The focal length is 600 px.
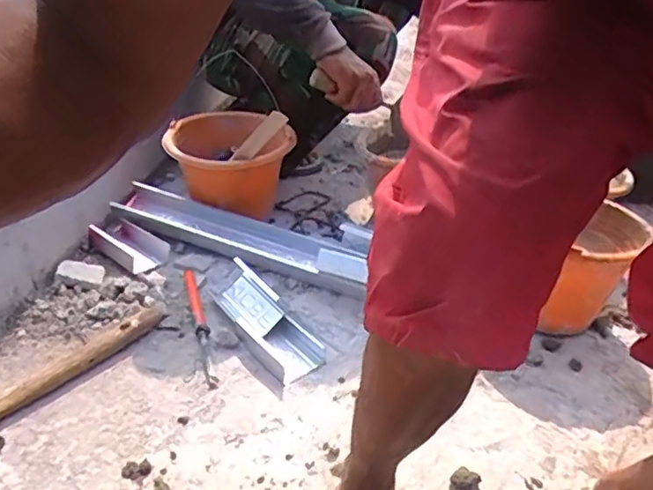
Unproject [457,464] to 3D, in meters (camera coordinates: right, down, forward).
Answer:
(0.165, 0.276, 0.752)

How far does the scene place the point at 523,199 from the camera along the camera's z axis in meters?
0.329

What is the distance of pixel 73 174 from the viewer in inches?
10.46

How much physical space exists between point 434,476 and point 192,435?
0.307 metres

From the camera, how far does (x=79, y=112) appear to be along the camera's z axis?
0.255m

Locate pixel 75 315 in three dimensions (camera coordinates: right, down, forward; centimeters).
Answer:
(-38.8, 10.8, 92.6)

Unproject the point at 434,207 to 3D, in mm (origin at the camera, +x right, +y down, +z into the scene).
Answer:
(61, -21, 339)

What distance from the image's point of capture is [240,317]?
0.939 meters

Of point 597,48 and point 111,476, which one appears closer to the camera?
point 597,48

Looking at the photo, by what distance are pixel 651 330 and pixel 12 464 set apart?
710mm

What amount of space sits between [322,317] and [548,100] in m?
0.660

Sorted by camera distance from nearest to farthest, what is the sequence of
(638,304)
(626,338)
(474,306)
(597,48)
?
1. (474,306)
2. (597,48)
3. (638,304)
4. (626,338)

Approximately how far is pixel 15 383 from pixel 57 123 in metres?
0.690

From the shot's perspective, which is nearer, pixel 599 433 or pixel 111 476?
pixel 111 476

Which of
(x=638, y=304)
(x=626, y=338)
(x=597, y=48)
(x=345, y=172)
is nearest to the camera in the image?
(x=597, y=48)

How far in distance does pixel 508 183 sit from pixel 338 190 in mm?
1043

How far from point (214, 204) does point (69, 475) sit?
1.952ft

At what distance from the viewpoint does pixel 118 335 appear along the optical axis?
871 millimetres

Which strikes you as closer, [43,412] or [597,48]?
[597,48]

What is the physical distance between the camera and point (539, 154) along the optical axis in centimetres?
33.7

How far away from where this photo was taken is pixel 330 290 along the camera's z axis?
3.360ft

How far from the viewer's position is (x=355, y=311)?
0.982m

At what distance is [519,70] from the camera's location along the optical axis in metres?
0.364
